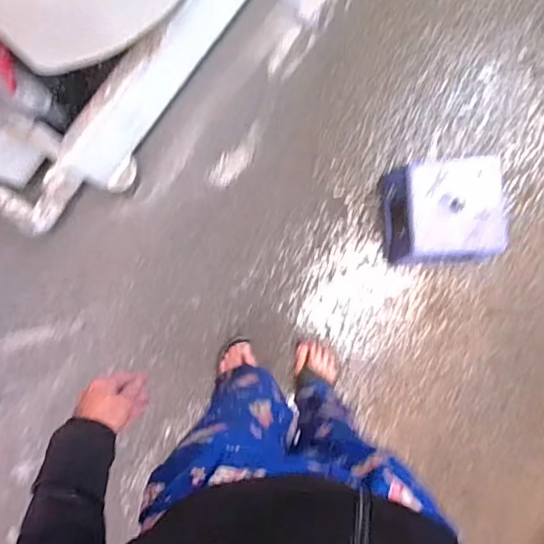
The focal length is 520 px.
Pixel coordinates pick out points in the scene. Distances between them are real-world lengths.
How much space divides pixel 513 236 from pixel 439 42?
1.808 ft

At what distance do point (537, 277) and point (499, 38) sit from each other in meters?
0.644

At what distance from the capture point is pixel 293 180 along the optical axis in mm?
1394

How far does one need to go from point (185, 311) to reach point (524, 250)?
910 mm

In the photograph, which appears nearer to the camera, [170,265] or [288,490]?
[288,490]

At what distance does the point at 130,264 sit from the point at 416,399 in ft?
2.762

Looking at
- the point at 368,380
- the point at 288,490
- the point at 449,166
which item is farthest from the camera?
the point at 368,380

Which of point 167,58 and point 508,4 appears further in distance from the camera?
point 508,4

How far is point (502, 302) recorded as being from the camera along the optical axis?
1368 millimetres

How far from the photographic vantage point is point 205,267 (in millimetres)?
1394

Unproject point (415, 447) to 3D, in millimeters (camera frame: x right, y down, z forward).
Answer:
(378, 463, 1373)

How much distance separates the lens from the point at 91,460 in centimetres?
51.9

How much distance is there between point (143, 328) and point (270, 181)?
1.710ft

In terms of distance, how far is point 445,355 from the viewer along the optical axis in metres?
1.372

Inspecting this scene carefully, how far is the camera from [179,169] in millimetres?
1527

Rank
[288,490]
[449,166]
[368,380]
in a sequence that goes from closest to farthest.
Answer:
[288,490] → [449,166] → [368,380]

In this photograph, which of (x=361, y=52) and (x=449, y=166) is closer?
(x=449, y=166)

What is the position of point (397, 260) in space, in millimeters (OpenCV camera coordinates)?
(326, -31, 1348)

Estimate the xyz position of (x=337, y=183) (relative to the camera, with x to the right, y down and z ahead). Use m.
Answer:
(0.174, -0.236, 1.384)

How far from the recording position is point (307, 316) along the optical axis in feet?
4.490

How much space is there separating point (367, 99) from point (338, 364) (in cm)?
70.6

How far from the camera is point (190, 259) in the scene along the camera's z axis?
1.396 meters

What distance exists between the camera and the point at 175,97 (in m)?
1.321
